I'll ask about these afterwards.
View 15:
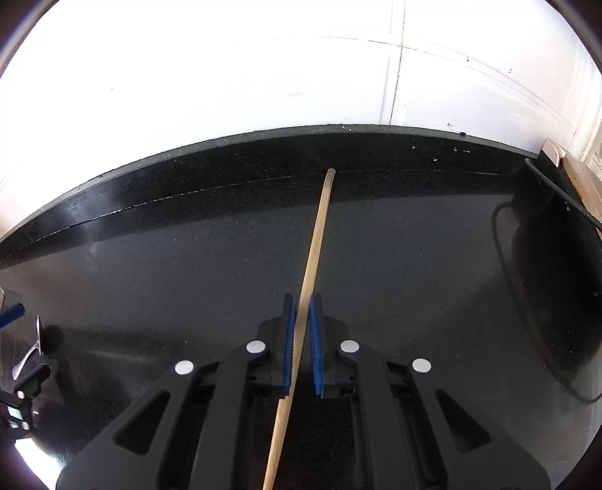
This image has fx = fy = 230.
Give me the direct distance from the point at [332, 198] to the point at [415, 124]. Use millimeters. 131 mm.
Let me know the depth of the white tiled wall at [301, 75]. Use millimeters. 164 mm.
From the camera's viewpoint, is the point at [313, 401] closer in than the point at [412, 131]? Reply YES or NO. YES.
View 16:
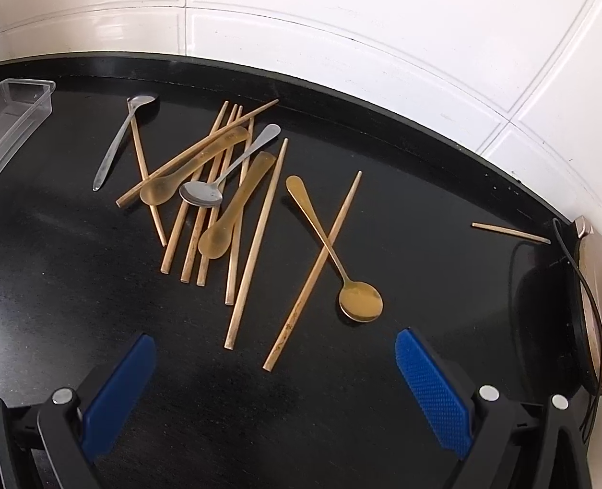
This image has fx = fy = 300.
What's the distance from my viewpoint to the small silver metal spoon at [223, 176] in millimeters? 288 mm.
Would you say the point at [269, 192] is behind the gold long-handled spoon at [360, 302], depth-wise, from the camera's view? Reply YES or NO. YES.
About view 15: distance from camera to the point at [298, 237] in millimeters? 200 mm.
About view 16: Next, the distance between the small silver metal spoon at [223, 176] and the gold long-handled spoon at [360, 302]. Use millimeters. 181 mm.
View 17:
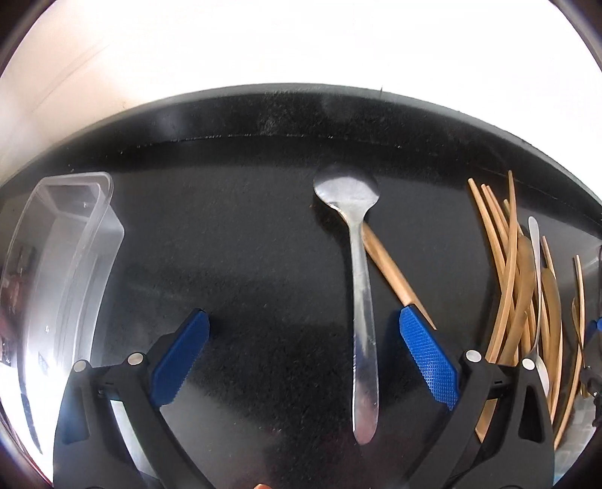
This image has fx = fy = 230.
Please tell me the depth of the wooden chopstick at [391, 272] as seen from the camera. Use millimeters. 128 mm.
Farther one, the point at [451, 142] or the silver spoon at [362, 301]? The point at [451, 142].
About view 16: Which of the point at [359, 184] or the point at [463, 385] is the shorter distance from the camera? The point at [463, 385].
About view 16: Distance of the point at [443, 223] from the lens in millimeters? 344 mm.
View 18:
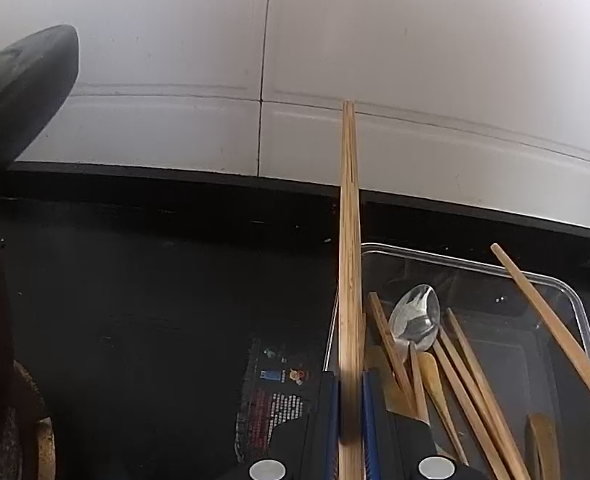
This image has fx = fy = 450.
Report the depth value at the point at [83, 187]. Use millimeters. 411 mm.
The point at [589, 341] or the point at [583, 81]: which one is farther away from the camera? The point at [583, 81].
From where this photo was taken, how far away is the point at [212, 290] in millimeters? 344 mm.
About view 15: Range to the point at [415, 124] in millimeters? 210 mm.
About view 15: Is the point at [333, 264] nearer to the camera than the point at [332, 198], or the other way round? The point at [333, 264].
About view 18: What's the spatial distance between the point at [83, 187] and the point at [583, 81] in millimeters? 506 mm.
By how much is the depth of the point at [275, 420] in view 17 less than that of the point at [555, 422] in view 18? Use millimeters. 171 mm.
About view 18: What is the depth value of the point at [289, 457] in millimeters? 83 mm.
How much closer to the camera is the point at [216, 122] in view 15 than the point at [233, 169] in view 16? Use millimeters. 114 mm.
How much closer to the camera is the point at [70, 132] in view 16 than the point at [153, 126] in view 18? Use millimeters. 157 mm.
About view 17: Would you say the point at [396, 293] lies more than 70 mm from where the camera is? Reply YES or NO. YES.
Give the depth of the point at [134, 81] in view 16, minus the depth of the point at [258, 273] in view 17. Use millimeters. 213 mm.
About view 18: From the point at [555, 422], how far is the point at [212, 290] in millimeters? 284 mm.
